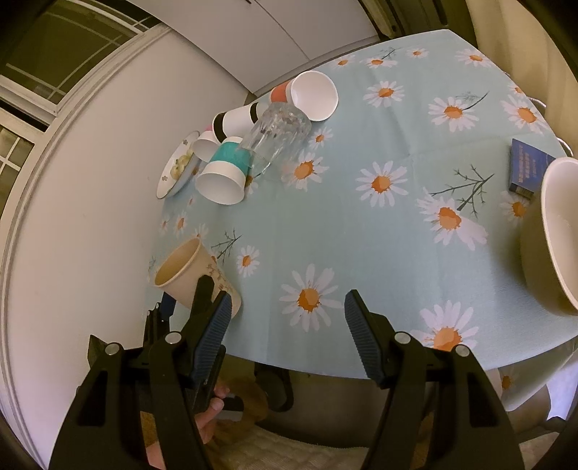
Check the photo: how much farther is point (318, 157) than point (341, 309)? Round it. 3 in
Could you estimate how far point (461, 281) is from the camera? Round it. 5 in
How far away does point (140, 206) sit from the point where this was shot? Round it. 28 in
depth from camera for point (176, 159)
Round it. 22 in
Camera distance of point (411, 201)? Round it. 7 in
